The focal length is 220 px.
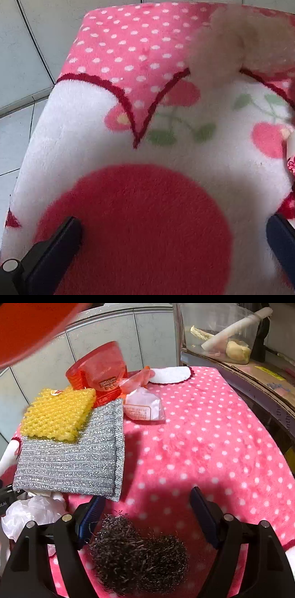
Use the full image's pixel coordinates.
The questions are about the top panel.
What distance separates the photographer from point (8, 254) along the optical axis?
3.95 inches

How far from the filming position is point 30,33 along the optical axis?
0.630 metres

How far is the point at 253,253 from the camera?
9.4cm

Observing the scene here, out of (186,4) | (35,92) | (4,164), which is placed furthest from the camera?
(35,92)

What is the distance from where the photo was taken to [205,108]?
0.481 feet

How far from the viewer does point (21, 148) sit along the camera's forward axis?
0.770m

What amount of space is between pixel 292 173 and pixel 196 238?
7.0 centimetres

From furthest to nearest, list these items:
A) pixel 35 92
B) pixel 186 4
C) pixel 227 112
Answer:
1. pixel 35 92
2. pixel 186 4
3. pixel 227 112

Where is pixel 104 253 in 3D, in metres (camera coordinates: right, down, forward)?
(-0.023, 0.053, 0.103)

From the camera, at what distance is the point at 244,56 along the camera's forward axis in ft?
0.572

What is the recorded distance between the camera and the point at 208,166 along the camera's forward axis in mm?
124

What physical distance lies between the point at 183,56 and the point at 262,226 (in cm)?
14.7

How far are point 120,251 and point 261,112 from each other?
4.99 inches

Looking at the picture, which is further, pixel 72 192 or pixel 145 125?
pixel 145 125

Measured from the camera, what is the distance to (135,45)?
19.4 cm

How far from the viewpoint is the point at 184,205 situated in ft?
0.372

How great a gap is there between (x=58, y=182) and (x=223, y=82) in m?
0.135

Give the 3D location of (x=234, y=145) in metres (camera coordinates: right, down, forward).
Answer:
(0.053, -0.002, 0.129)

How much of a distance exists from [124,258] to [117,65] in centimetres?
14.8

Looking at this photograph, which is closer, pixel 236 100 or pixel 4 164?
pixel 236 100

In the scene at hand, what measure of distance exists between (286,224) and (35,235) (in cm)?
13.0

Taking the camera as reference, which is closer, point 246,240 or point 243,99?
point 246,240

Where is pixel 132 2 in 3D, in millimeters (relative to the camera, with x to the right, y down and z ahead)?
(-66, -486, 642)
